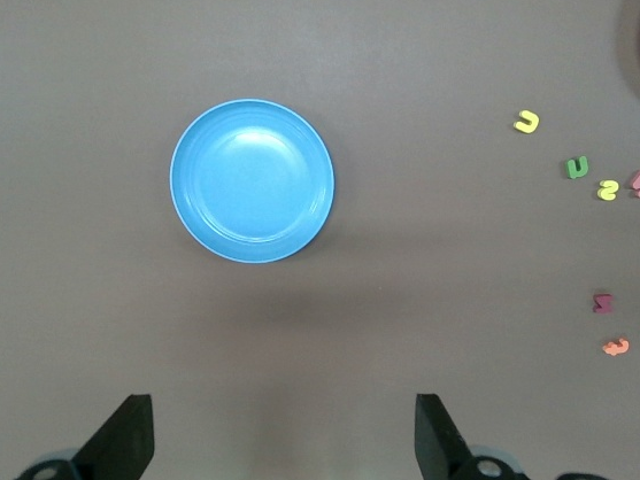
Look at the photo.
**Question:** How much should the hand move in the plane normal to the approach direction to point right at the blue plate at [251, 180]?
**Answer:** Left 6.8 centimeters, up 9.6 centimeters.

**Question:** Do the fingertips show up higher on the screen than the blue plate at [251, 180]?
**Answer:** No.

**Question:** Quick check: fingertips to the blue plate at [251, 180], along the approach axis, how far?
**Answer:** 39.4 centimeters.

